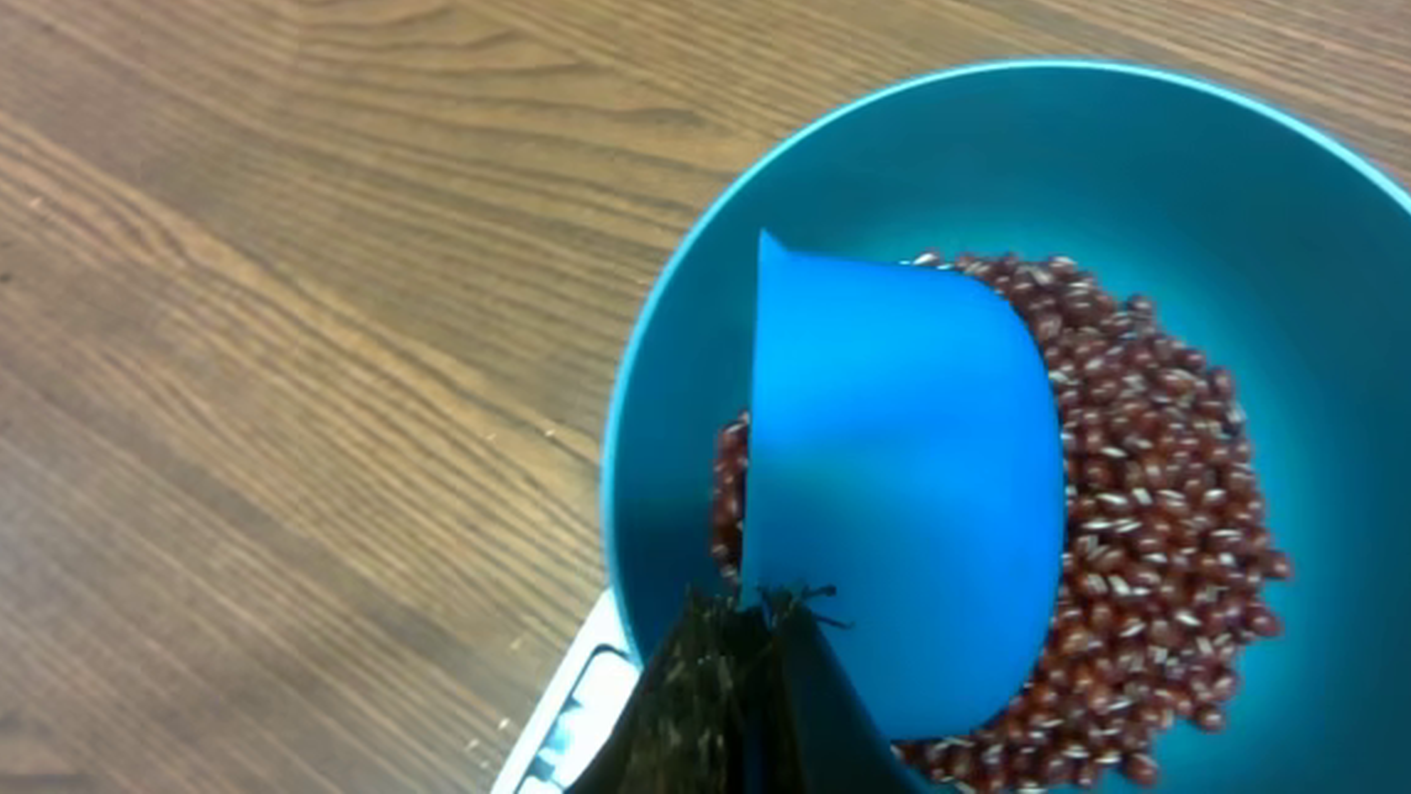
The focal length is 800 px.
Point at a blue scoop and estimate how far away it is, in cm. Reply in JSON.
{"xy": [906, 450], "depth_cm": 10.6}
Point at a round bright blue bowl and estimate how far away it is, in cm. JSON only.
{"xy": [1108, 163], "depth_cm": 18.0}
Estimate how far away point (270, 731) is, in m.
0.242
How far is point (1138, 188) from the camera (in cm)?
18.2
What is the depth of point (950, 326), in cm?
11.9
